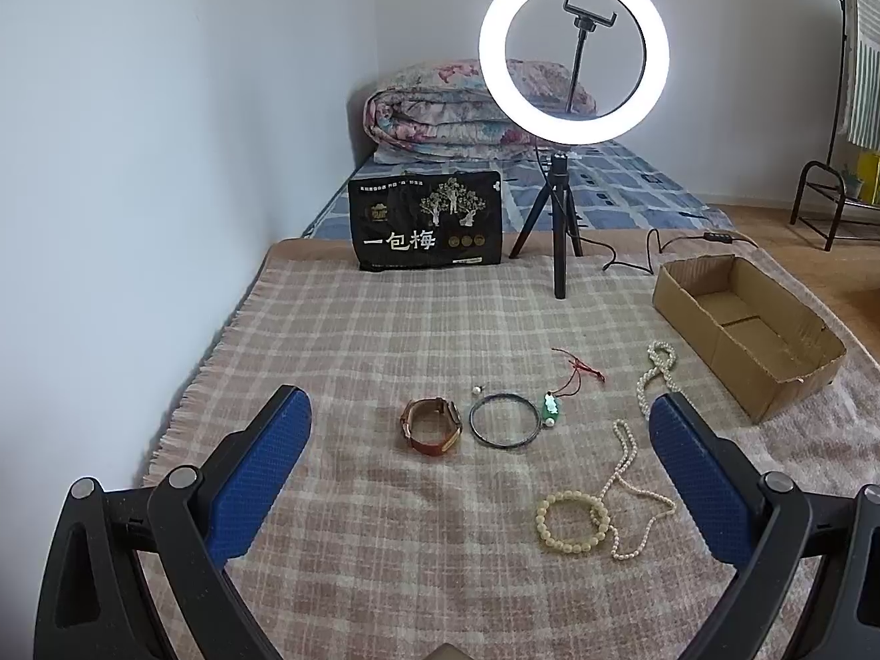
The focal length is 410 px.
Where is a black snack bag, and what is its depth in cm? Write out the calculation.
Position in the image: (409, 220)
Opposite edges: (351, 224), (500, 216)
Apparent size = sqrt((500 - 351)^2 + (224 - 216)^2) = 149 px
Actual size: about 23.4 cm
Distance = focal length * actual size / apparent size = 410 * 23.4 / 149 = 64.4 cm
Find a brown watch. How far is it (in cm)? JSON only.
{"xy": [442, 406], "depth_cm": 38.9}
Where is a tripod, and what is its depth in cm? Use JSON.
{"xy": [557, 181], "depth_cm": 57.7}
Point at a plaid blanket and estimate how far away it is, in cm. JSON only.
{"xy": [387, 553], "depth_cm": 26.3}
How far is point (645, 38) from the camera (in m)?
0.45
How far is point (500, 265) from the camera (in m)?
0.66
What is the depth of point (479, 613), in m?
0.22
